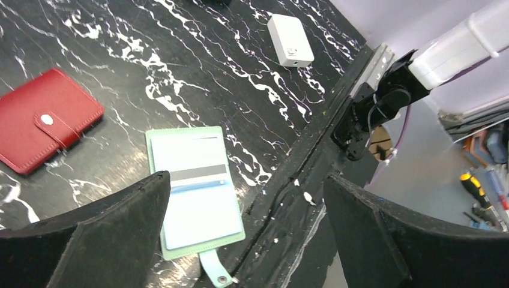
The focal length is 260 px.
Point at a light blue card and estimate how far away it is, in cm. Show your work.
Position in the image: (195, 198)
Opposite edges: (193, 190), (205, 241)
Size in the image = sqrt((205 - 193)^2 + (241 - 190)^2) = 52 px
Physical size: about 6.3 cm
Distance = focal length * physical size / size in the image = 260 * 6.3 / 52 = 31.5 cm
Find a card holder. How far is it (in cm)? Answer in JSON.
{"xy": [183, 132], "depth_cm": 34.7}
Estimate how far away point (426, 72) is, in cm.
38.5
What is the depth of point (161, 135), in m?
0.332
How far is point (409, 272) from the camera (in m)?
0.070
